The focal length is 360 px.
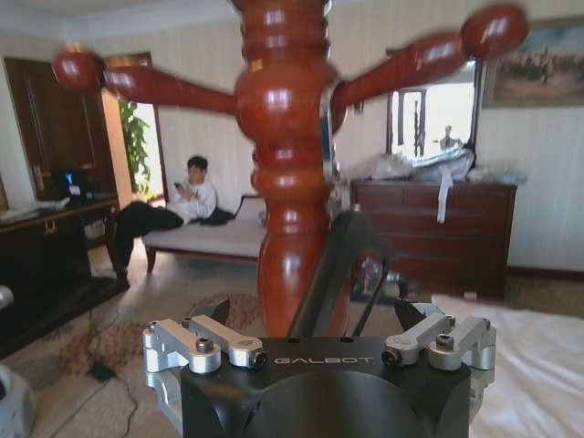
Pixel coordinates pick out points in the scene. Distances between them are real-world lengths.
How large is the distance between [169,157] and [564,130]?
3634mm

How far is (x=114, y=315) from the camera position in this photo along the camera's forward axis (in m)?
2.67

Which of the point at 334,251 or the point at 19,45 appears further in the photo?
the point at 19,45

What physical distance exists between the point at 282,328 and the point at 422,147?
3035 millimetres

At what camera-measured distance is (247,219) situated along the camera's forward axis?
11.912 feet

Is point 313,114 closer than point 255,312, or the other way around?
point 313,114

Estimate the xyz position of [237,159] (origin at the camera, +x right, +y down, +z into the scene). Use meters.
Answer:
(-0.569, -0.656, 3.668)

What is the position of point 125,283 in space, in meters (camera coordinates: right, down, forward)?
(-1.462, 0.520, 3.113)

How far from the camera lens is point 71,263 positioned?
291.4 cm

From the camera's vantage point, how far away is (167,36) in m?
3.56

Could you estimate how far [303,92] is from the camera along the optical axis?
257 millimetres

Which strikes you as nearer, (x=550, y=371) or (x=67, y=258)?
(x=550, y=371)

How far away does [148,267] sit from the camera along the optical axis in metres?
3.46

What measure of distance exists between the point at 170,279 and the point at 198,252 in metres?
0.38

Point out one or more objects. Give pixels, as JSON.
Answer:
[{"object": "slim black hanger", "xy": [342, 265]}]

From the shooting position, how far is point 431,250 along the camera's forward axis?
110.23 inches

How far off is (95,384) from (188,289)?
1.16 meters

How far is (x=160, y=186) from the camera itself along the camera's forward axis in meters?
4.28
